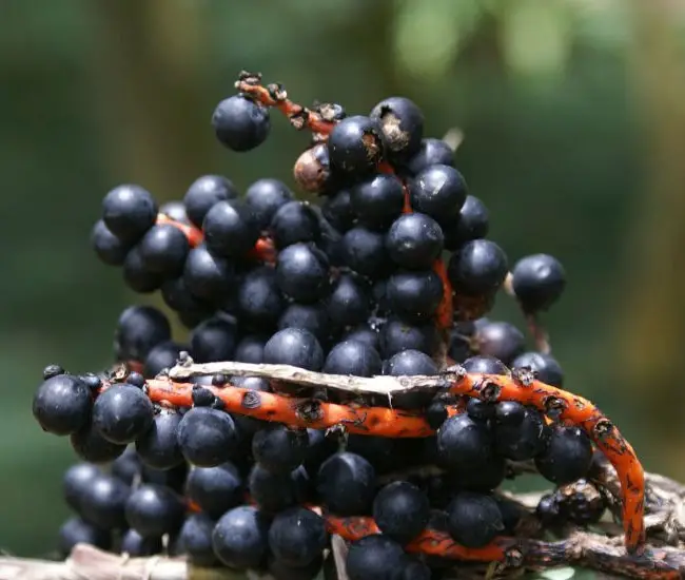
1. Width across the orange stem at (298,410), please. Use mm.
5 millimetres
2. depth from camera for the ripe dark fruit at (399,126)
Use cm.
26.9 centimetres
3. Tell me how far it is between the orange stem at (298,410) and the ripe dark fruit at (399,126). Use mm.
63 millimetres
